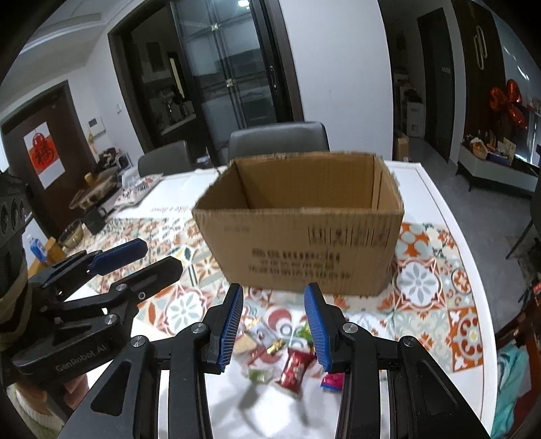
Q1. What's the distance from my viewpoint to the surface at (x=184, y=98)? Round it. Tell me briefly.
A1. Around 270 cm.

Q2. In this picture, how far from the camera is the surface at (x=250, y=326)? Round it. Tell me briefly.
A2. Roughly 27 cm.

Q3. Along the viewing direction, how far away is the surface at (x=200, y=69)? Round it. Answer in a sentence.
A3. It's about 115 cm away.

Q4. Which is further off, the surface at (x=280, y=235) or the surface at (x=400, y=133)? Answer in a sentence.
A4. The surface at (x=400, y=133) is more distant.

